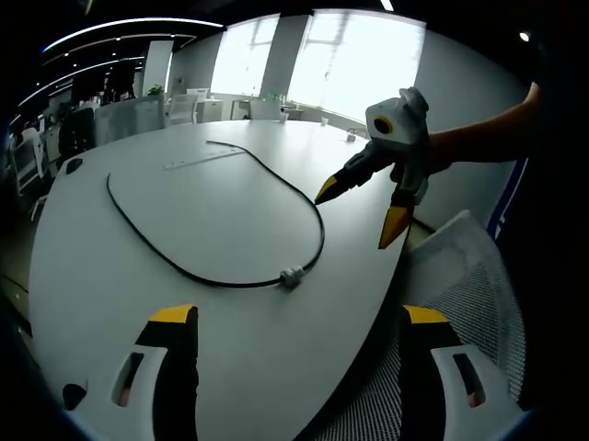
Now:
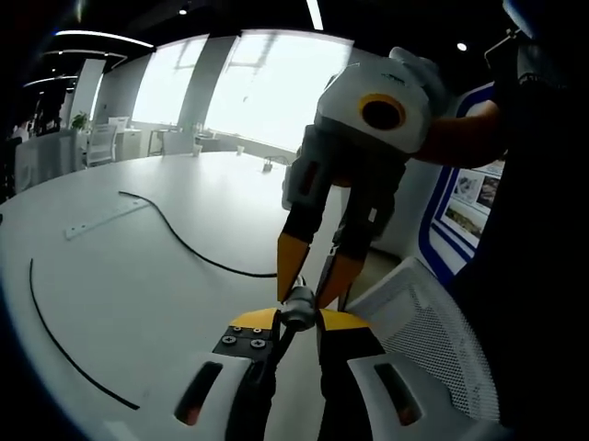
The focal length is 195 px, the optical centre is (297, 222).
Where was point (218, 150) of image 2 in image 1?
[303, 120]
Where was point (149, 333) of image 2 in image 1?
[239, 234]
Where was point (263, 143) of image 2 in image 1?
[346, 118]
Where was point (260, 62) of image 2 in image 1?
[338, 39]
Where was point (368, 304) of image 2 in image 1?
[424, 250]
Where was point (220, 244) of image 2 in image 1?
[307, 187]
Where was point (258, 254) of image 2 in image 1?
[338, 198]
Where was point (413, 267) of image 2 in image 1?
[464, 220]
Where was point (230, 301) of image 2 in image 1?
[312, 224]
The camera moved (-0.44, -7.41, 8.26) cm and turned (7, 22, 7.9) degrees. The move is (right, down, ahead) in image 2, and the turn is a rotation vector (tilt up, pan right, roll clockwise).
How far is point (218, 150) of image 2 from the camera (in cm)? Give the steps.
In image 1: (303, 120)
Lens distortion: too large to triangulate
Estimated depth ≈ 265.3 cm
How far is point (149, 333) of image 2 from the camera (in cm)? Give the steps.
In image 1: (239, 234)
Lens distortion: too large to triangulate
Estimated depth ≈ 17.3 cm
